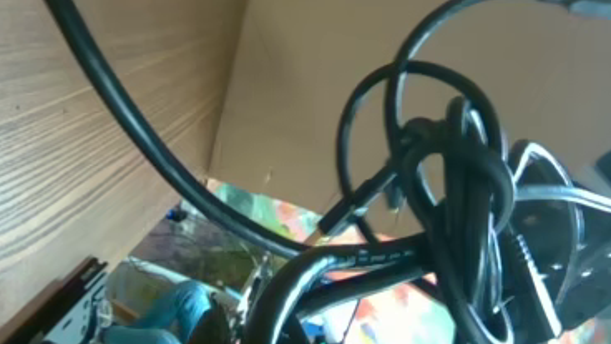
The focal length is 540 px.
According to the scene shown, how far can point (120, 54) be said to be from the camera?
0.493 metres

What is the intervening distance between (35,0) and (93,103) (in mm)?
141

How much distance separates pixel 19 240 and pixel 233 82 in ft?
1.697

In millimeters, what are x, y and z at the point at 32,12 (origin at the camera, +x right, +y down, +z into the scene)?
(-188, -110, 349)

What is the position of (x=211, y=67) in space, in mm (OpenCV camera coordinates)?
(-138, -152, 771)

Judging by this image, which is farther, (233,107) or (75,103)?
(233,107)

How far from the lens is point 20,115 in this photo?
14.84 inches

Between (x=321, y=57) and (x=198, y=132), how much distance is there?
0.225 meters

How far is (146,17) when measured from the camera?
20.45 inches

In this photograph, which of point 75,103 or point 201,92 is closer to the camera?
point 75,103

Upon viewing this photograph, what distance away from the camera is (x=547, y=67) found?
2.590ft

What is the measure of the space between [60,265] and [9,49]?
0.856 feet

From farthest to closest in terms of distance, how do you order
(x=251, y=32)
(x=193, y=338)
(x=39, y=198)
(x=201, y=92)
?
(x=251, y=32), (x=201, y=92), (x=39, y=198), (x=193, y=338)

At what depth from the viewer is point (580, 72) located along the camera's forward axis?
0.785 metres

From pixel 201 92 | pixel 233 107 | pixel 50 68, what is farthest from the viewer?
pixel 233 107

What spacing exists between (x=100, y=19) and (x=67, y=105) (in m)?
0.078

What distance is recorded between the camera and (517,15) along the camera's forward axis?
30.29 inches

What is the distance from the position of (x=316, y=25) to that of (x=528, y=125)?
1.143 ft

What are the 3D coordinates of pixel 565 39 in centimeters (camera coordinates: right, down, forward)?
(35.6, -18.4, 77.1)

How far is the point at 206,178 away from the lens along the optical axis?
0.963 metres

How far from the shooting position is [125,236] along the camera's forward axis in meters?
0.673

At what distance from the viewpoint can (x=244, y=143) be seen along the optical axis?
3.062 ft

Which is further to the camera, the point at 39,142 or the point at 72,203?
the point at 72,203
